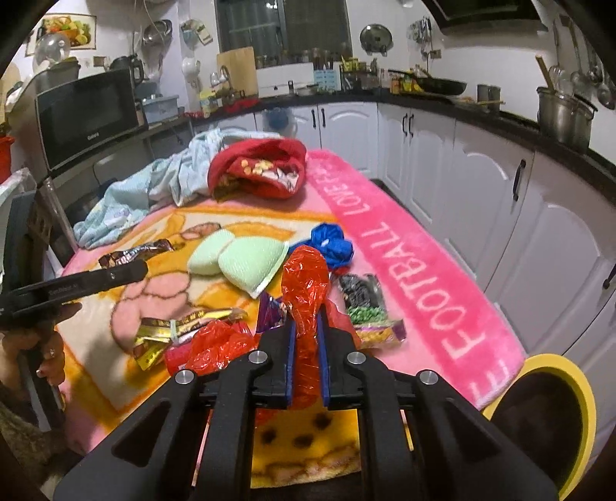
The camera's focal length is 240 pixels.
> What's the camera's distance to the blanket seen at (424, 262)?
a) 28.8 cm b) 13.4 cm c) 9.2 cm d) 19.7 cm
a) 28.8 cm
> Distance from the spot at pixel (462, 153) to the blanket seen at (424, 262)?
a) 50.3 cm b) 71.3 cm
b) 71.3 cm
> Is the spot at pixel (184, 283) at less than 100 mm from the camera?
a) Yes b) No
b) No
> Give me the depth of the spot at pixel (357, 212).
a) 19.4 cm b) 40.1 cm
b) 40.1 cm
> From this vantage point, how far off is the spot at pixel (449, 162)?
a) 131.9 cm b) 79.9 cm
b) 79.9 cm
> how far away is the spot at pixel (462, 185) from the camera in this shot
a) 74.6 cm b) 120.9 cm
a) 74.6 cm
